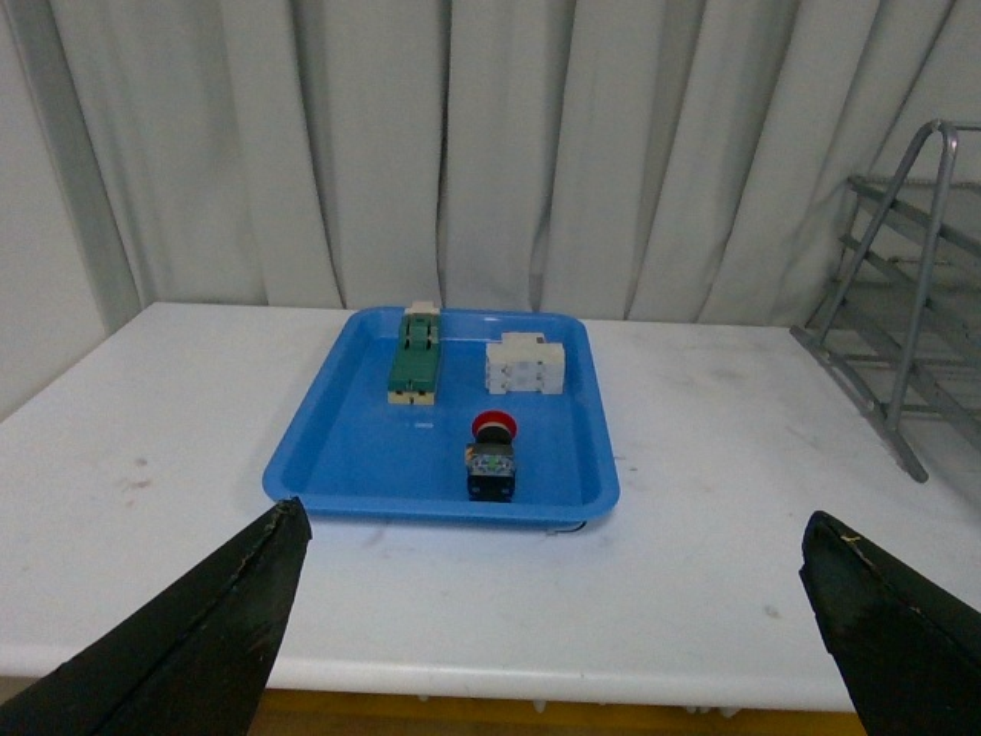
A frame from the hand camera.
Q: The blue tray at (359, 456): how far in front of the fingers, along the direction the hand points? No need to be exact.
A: Looks like 13 inches.
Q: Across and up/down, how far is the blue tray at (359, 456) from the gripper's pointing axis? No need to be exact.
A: Shift 5 inches to the left and 10 inches down.
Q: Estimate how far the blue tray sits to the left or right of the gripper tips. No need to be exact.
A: It's 5 inches to the left.
